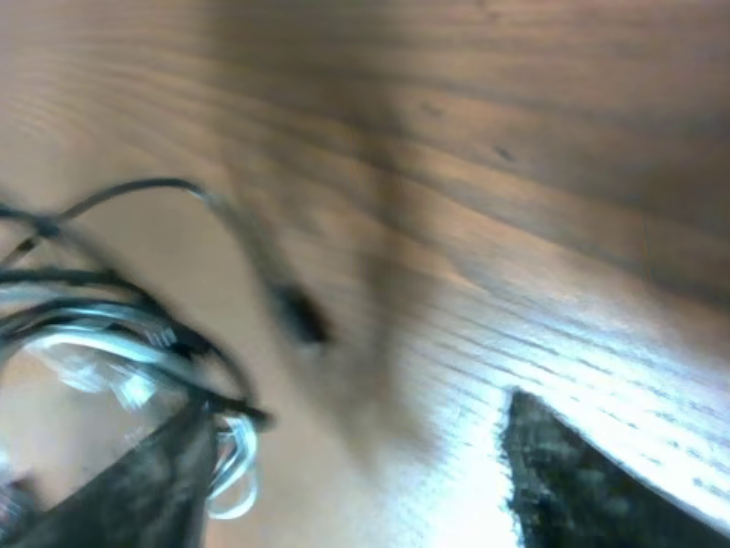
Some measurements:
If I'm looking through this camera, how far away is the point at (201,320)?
Around 26 cm
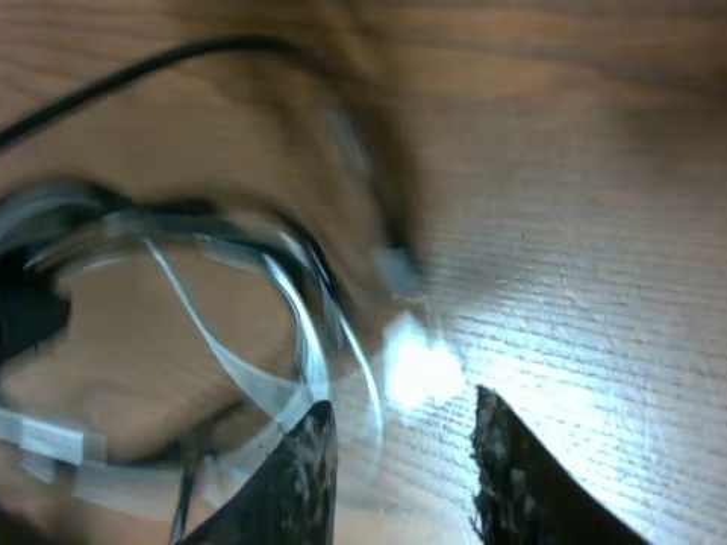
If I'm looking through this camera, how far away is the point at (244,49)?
Around 23 cm
